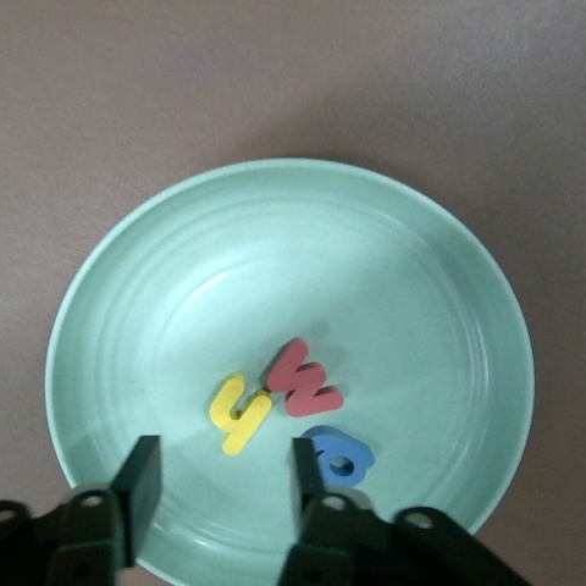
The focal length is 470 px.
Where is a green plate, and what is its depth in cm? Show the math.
Pixel: (166, 256)
Edges: (48, 427), (518, 307)
Size in the image = √((518 − 48)² + (427 − 307)²) = 485 px
Actual size ≈ 19.5 cm
Distance = focal length × actual size / size in the image = 470 × 19.5 / 485 = 18.9 cm
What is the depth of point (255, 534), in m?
0.230
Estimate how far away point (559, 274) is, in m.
0.205
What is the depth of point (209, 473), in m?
0.227
